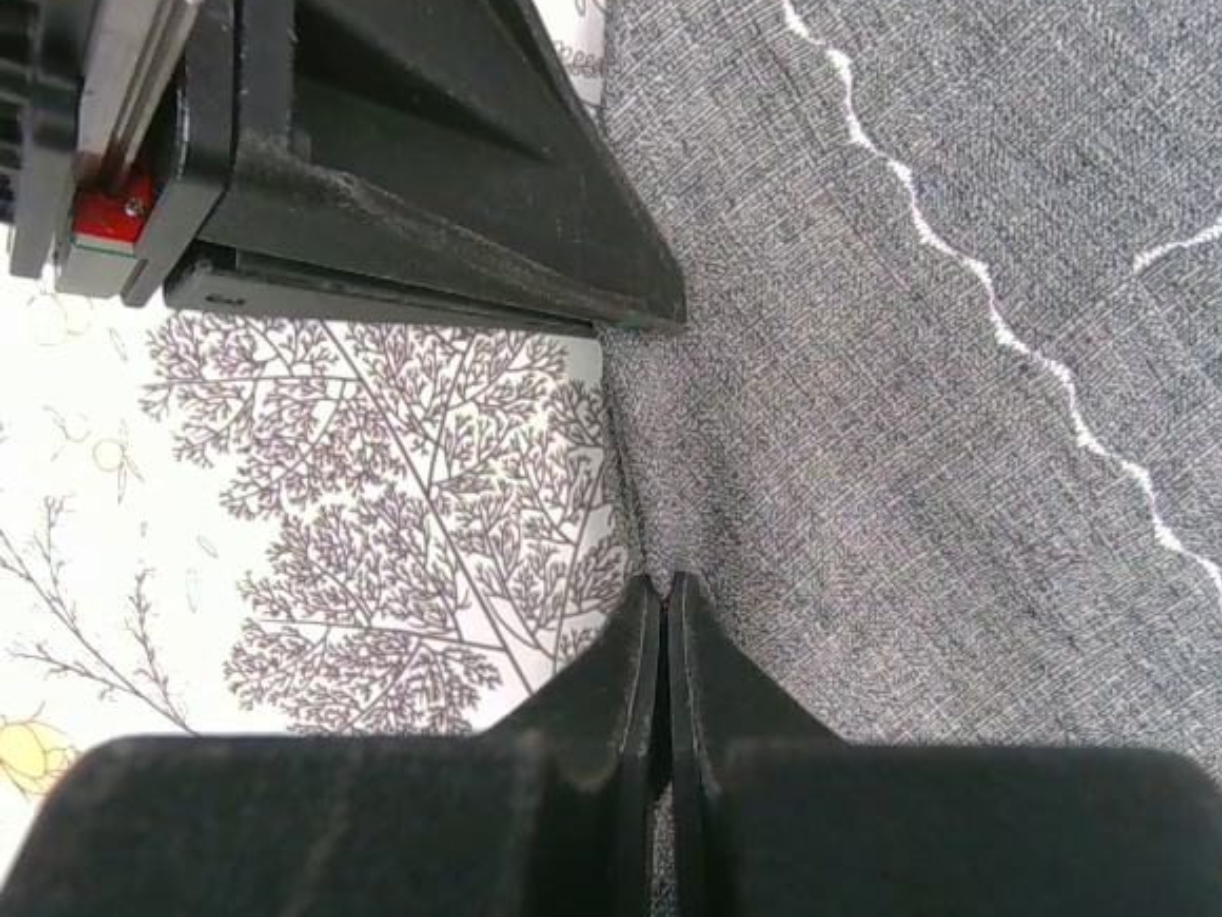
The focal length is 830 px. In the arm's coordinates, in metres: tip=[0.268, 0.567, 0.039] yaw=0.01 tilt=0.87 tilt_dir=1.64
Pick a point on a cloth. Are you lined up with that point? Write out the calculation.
Cloth: pixel (991, 435)
Where the gripper would land if it went straight down: (674, 582)
Error right in the image ≈ 0.061 m
Error up in the image ≈ 0.029 m
Image right, in the arm's axes = (cos(yaw), sin(yaw)) = (cos(0.01), sin(0.01)) = (1.000, 0.010)
Image up, in the arm's axes = (-sin(yaw), cos(yaw)) = (-0.010, 1.000)
Move = error right × image right + error up × image up = 0.061 × (1.000, 0.010) + 0.029 × (-0.010, 1.000) = (0.061, 0.030) m
Target = tip + move = (0.268, 0.567) + (0.061, 0.030) = (0.329, 0.597) m
Distance to move = √(0.061² + 0.030²) = 0.068 m
Lined up (within 0.02 m)? 0.068 ≥ 0.02, so no
